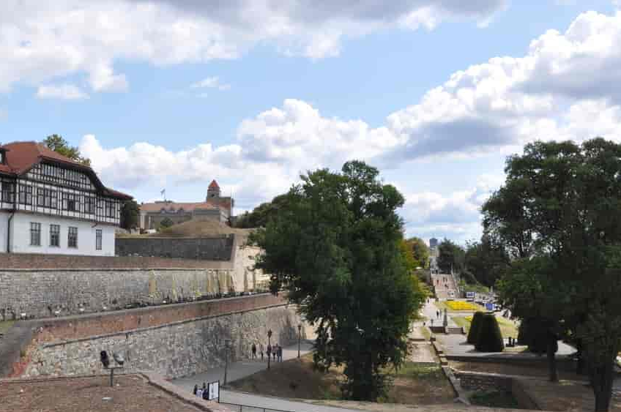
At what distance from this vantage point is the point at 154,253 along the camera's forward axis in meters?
54.8

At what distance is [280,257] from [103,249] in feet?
50.0

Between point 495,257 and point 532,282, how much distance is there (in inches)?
216

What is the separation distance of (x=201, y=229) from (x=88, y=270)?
43142 mm

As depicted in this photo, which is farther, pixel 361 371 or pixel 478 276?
pixel 478 276

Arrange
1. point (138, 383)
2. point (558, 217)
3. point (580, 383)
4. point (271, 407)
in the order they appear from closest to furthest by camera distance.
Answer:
point (138, 383), point (271, 407), point (558, 217), point (580, 383)

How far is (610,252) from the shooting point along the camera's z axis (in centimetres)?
2633

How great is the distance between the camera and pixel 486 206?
107ft

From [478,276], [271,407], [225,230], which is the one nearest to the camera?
[271,407]

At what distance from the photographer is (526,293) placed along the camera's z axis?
92.8 feet

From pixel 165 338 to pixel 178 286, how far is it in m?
14.2

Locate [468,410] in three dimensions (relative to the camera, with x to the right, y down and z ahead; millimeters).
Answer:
(5959, 7795, 25348)

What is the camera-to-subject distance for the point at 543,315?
3125 cm

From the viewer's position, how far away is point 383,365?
32226mm

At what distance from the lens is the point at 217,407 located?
10037 millimetres

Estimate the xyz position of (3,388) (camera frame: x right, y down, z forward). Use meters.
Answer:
(-5.52, 3.28, 11.35)

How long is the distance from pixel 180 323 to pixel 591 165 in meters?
19.7

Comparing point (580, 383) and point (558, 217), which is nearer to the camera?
point (558, 217)

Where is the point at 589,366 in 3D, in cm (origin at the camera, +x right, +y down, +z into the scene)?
(1295, 751, 3154)

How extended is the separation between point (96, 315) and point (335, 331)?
12.5 meters

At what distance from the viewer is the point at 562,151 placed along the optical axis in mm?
30808

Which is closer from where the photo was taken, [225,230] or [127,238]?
[127,238]

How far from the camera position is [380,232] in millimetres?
33083
